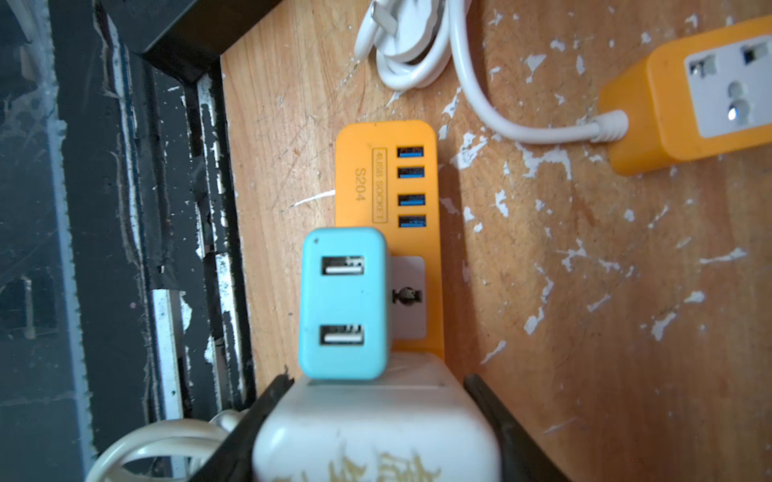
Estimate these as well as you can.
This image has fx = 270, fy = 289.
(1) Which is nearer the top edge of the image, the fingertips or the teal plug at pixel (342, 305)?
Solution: the teal plug at pixel (342, 305)
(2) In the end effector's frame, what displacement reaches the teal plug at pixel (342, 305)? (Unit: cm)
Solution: left 1.1 / up 3.6 / back 0.1
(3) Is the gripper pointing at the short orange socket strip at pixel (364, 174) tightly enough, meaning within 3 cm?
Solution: no
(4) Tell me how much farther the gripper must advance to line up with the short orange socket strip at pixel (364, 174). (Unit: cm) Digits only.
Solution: 7.0
